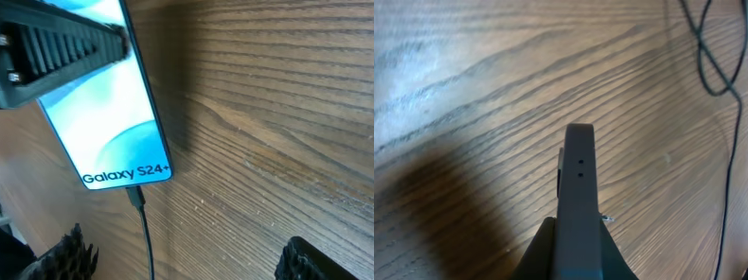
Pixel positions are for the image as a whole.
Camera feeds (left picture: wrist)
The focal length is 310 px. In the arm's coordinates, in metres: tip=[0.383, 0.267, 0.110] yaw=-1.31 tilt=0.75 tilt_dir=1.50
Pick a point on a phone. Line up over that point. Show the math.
Phone: pixel (106, 103)
Spot straight below the gripper: (326, 167)
Error right in the image ≈ -0.119 m
Error up in the image ≈ 0.034 m
Image right, in the arm's axes = (cos(yaw), sin(yaw)) = (cos(-1.31), sin(-1.31)) = (0.258, -0.966)
Image up, in the arm's axes = (-sin(yaw), cos(yaw)) = (0.966, 0.258)
Move = error right · image right + error up · image up = -0.119 · (0.258, -0.966) + 0.034 · (0.966, 0.258) = (0.002, 0.124) m
Target = tip + move = (0.383, 0.267) + (0.002, 0.124) = (0.385, 0.391) m
Distance to move = √(0.002² + 0.124²) = 0.124 m
Already lined up (within 0.02 m)? 0.124 ≥ 0.02, so no
